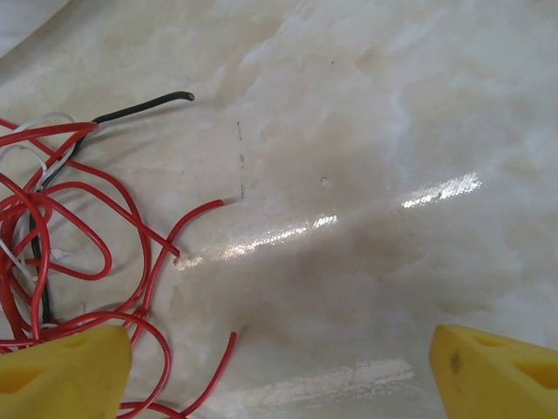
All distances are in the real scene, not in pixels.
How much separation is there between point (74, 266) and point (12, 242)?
1.68 inches

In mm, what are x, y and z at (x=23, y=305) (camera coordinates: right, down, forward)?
(-148, 54, 196)

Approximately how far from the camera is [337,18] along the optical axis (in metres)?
0.16

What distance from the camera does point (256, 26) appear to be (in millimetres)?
164

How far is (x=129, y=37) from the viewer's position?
178 millimetres

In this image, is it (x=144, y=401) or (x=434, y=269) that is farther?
(x=144, y=401)

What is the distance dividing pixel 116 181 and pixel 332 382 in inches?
5.81

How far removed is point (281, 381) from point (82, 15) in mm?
218

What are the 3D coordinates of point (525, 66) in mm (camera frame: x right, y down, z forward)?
(102, -61, 140)

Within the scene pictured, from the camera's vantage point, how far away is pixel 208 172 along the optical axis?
171 mm

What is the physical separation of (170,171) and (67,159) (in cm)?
6.2

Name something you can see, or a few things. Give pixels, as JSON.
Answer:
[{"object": "red cables", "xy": [196, 212]}]

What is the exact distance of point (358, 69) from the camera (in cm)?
15.4

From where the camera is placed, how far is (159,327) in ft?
0.59

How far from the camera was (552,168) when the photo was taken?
13.9 centimetres

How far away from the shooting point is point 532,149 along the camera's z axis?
0.14 meters
